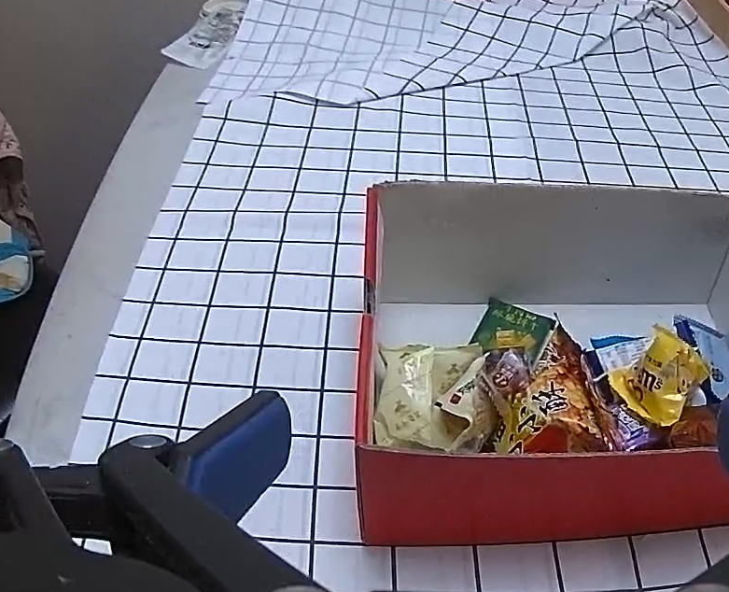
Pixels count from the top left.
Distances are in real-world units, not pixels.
Q: The point at 92,51 is how far from the point at 1,122?
A: ~23.9 centimetres
Q: Compare the depth of the point at 511,422 and the point at 95,328; which is closer to the camera?
A: the point at 511,422
Q: I'd like to know how much farther the point at 92,51 is than the point at 133,340 from where the camera is.
A: ~63.6 centimetres
